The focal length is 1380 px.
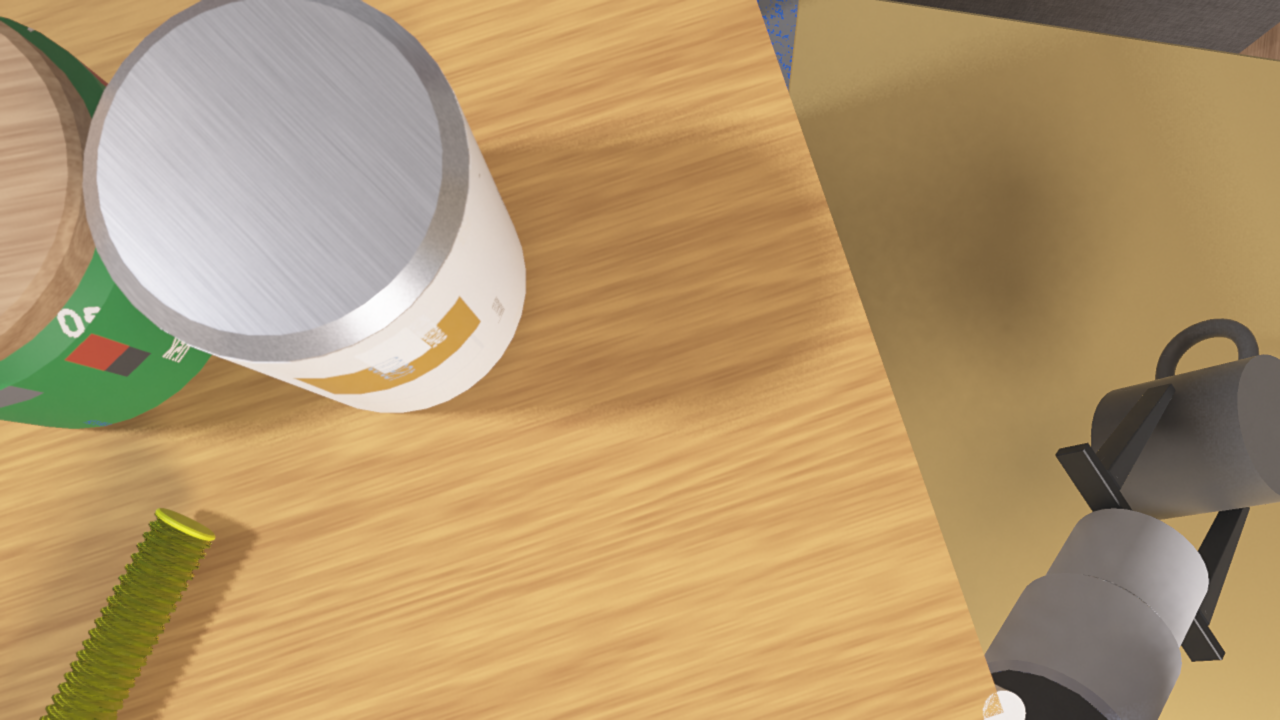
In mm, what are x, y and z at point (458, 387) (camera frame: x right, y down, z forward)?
(-44, 7, 334)

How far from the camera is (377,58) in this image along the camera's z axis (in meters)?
0.23

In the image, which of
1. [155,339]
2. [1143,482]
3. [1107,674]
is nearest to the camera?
[155,339]

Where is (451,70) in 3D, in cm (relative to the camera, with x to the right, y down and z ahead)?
(-4.9, -7.5, 35.9)

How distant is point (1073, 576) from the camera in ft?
1.95

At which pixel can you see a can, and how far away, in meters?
[305, 202], 0.231 meters

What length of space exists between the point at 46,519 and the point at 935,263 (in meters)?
0.61

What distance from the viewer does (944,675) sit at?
0.34 m

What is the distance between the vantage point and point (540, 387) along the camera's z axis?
1.149 ft

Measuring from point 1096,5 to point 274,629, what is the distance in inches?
61.28

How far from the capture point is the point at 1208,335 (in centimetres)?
72.2

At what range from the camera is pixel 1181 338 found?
73.1 cm

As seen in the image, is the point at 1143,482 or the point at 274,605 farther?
the point at 1143,482

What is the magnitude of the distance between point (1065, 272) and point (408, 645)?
607 millimetres

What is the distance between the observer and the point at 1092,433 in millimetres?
707

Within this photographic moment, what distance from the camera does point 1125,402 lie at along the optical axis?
0.70m

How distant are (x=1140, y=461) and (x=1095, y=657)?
0.509 feet

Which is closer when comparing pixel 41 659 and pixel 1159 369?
pixel 41 659
